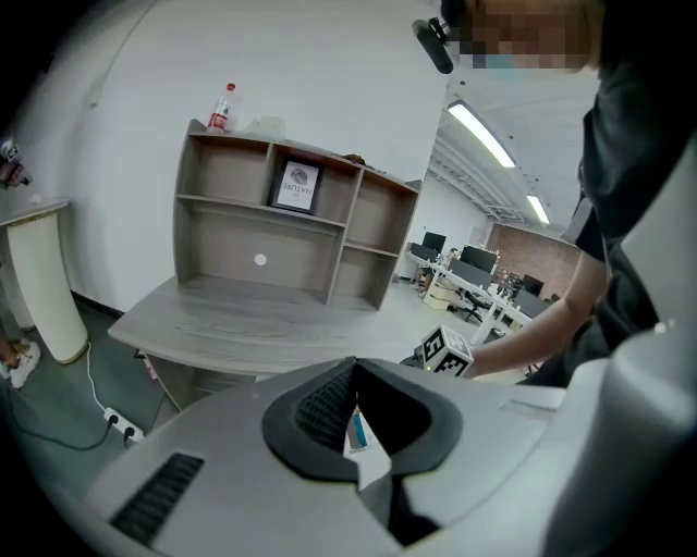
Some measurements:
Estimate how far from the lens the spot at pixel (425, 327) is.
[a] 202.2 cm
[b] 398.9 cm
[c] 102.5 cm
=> [a] 202.2 cm
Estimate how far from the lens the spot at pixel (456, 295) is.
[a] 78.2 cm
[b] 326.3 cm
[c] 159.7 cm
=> [b] 326.3 cm
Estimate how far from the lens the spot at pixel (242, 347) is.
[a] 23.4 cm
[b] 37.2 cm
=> [b] 37.2 cm
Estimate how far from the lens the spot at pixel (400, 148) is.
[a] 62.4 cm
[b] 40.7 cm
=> [a] 62.4 cm
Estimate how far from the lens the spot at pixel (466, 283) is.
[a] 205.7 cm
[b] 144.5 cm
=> [a] 205.7 cm
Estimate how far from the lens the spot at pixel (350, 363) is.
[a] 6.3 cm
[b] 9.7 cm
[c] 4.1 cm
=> [b] 9.7 cm
